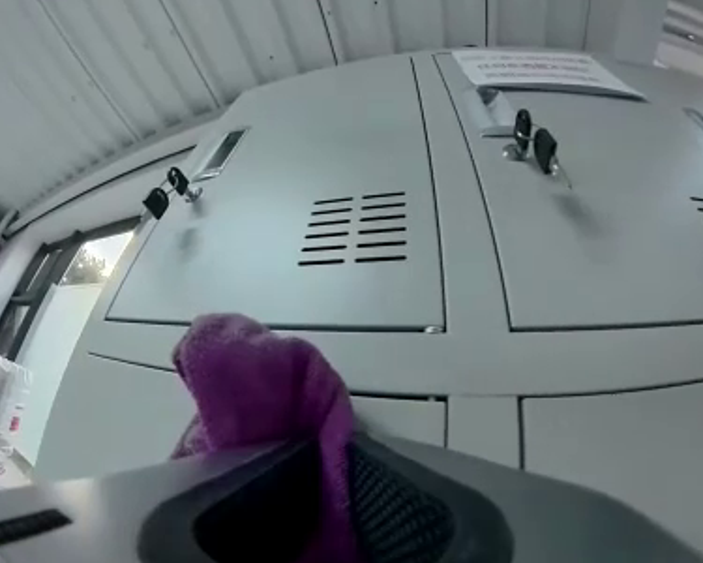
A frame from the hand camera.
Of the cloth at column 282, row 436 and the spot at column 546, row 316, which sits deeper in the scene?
the spot at column 546, row 316
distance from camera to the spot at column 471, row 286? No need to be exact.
approximately 14 centimeters
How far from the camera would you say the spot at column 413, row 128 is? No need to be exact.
approximately 23 centimeters
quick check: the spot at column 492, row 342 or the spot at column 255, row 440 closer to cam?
the spot at column 255, row 440
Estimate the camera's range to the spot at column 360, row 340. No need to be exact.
approximately 13 centimeters
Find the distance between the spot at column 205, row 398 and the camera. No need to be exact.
approximately 9 centimeters
